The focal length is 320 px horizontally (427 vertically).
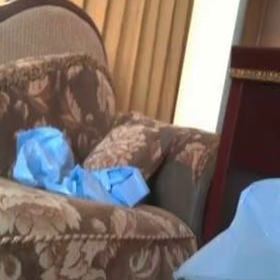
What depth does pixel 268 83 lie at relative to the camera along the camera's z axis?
59.4 centimetres

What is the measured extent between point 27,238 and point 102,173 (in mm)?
516

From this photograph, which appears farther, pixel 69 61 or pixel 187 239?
pixel 69 61

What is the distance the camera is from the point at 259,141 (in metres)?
0.59

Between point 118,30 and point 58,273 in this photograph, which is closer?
point 58,273

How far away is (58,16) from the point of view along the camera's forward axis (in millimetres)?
1775

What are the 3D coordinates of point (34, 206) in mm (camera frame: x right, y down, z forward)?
(-252, 119, 775)

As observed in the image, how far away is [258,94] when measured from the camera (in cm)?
60.5

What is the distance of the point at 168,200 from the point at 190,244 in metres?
0.20

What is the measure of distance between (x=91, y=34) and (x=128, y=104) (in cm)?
107.6

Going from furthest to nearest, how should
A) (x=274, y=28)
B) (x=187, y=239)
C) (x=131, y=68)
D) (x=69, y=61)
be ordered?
(x=131, y=68) → (x=274, y=28) → (x=69, y=61) → (x=187, y=239)

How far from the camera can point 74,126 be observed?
1.48 m

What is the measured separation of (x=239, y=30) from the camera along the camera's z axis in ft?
7.62

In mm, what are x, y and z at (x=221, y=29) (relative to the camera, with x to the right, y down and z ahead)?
(638, -646, 2557)

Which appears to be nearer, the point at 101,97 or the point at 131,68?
the point at 101,97

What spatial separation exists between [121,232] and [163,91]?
2.51 metres

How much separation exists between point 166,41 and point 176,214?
2165 mm

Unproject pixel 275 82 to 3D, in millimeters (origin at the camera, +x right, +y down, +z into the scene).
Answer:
(248, -78, 585)

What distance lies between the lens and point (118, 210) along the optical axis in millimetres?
963

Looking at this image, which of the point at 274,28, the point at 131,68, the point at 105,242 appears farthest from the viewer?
the point at 131,68

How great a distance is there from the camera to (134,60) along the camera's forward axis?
9.769 feet

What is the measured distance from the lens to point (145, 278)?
3.042 feet

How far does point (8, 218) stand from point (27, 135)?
527 mm
